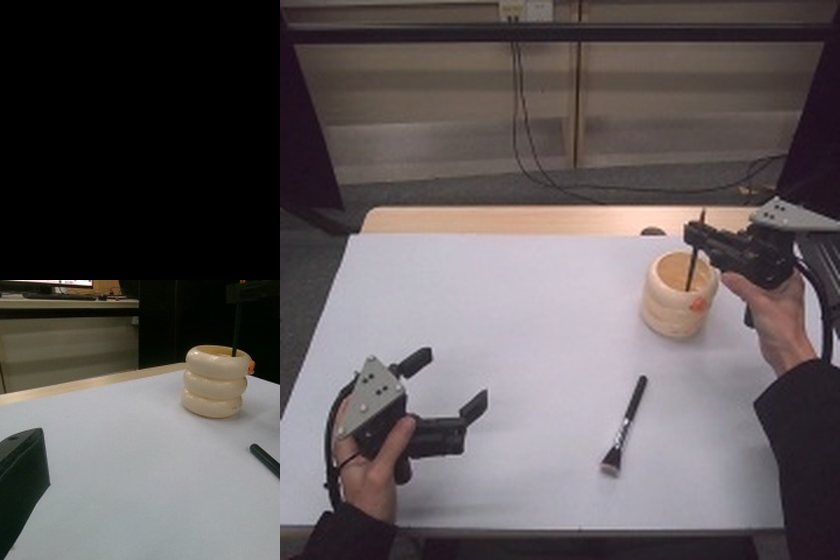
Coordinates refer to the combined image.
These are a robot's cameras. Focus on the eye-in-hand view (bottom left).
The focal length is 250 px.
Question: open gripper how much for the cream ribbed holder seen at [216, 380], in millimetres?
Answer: 97

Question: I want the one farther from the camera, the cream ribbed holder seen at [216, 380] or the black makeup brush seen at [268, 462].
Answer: cream ribbed holder

